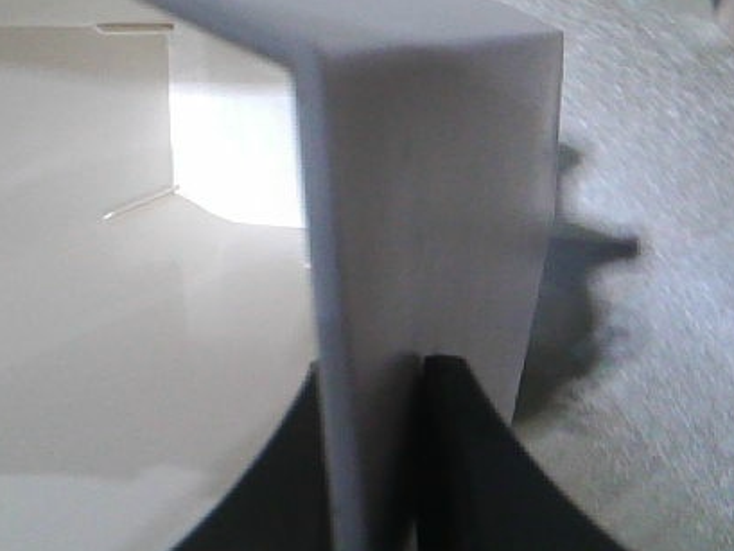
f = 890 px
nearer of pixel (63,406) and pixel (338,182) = pixel (338,182)
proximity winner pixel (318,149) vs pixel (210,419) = pixel (318,149)
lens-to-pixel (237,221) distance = 581 mm
